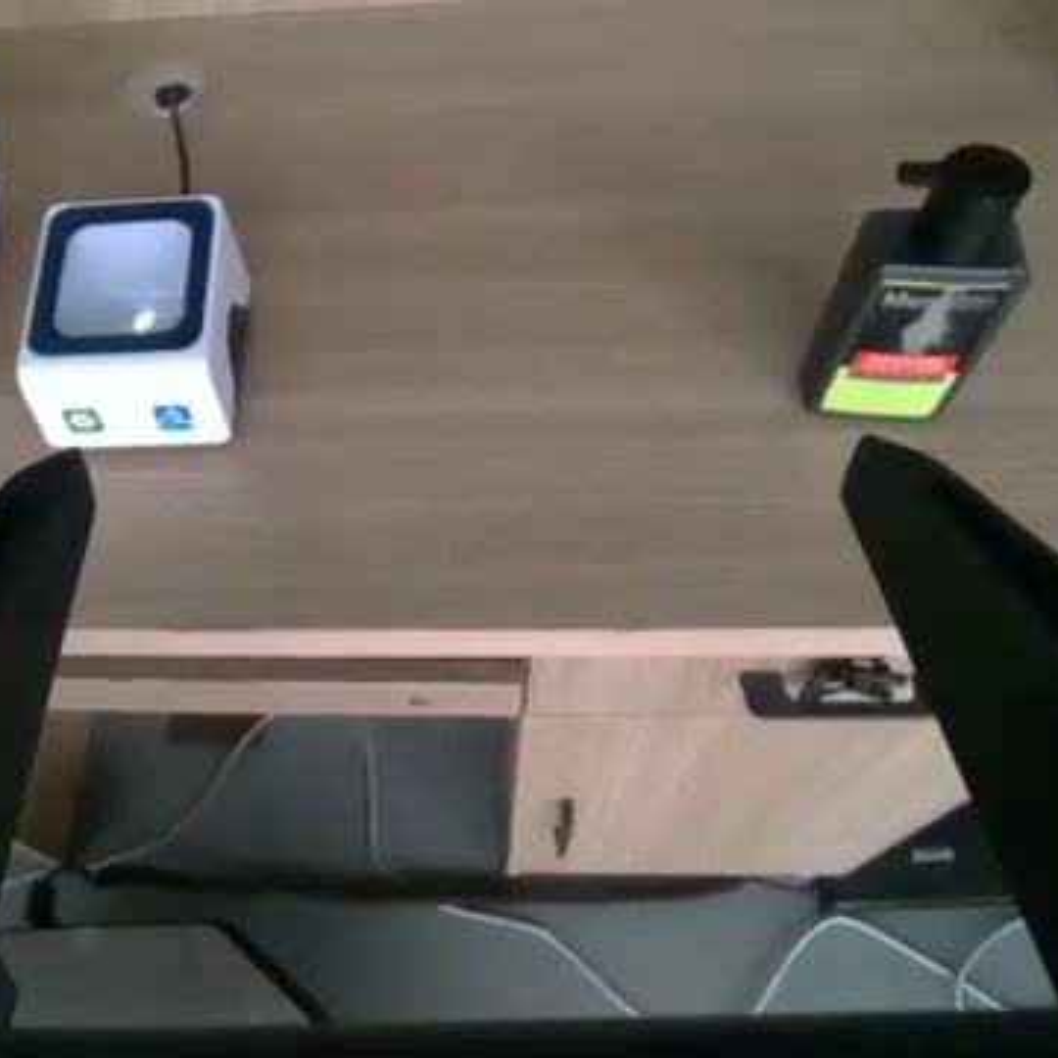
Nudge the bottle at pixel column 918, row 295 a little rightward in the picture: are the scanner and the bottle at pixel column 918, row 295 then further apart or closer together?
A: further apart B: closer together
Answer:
A
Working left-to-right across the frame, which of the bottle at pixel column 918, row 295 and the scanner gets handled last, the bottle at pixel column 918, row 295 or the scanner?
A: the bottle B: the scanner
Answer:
A
